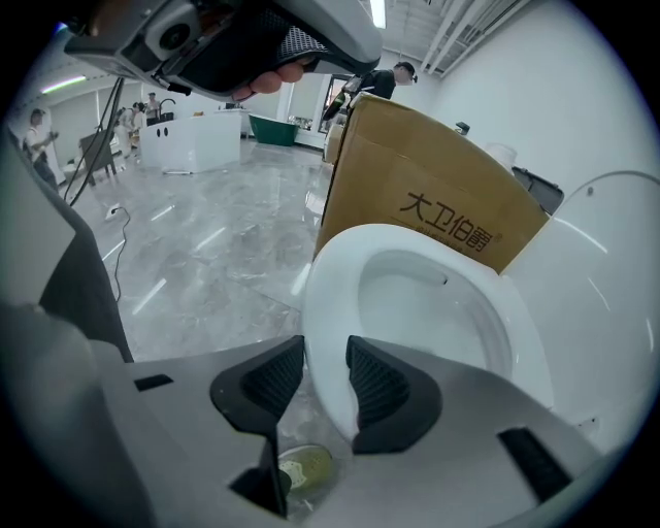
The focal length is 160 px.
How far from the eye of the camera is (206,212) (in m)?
0.782

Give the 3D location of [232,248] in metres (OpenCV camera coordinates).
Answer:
(-0.472, -0.070, 0.664)

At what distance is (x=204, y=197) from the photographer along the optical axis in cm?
89.1

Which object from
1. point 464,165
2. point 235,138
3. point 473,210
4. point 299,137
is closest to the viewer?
point 464,165

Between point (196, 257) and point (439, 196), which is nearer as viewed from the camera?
point (439, 196)

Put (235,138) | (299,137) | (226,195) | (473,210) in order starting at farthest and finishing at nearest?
1. (299,137)
2. (235,138)
3. (226,195)
4. (473,210)

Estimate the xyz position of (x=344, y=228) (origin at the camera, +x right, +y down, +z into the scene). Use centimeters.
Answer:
(4.5, -12.0, 53.8)

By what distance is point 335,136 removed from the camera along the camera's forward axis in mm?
2109

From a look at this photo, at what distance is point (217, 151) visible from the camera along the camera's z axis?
124.8cm

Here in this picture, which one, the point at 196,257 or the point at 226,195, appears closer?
the point at 196,257

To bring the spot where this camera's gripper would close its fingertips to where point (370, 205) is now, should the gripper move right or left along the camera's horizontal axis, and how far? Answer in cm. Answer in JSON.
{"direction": "right", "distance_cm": 12.7}

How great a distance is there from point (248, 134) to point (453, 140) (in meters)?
4.192

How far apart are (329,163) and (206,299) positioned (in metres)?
2.759

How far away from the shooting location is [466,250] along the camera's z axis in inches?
17.48

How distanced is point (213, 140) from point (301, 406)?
2.193m

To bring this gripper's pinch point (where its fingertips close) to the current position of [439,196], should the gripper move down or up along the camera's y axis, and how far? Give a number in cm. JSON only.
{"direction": "up", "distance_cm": 24.5}

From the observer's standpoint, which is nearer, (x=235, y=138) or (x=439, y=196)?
(x=439, y=196)

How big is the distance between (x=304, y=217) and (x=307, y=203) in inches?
8.50

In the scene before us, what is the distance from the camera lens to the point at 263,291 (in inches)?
22.37

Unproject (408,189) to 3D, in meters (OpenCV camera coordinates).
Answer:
(0.221, -0.212, 0.398)

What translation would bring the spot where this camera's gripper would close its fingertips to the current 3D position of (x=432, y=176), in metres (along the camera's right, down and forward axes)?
(0.284, -0.290, 0.248)

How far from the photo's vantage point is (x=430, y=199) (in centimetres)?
39.5

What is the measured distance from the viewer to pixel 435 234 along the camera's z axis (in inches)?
17.83

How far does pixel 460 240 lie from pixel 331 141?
2.617 metres

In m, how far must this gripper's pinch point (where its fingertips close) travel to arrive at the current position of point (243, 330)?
0.477

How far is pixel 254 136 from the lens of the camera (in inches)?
105.79

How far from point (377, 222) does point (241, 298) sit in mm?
552
